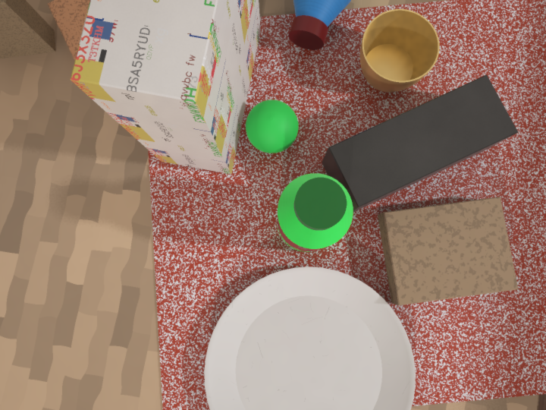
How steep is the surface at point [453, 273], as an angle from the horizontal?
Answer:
approximately 0 degrees
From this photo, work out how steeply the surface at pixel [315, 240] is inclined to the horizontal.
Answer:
approximately 64 degrees
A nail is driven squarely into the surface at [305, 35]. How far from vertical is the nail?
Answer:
approximately 89 degrees
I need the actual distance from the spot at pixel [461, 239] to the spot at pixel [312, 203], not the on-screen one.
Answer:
approximately 16cm
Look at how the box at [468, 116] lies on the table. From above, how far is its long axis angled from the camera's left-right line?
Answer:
approximately 25 degrees
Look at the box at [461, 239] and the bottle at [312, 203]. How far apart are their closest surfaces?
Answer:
approximately 3cm
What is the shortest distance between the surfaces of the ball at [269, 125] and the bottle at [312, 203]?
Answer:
approximately 3cm
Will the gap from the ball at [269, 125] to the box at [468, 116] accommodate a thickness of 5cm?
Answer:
no
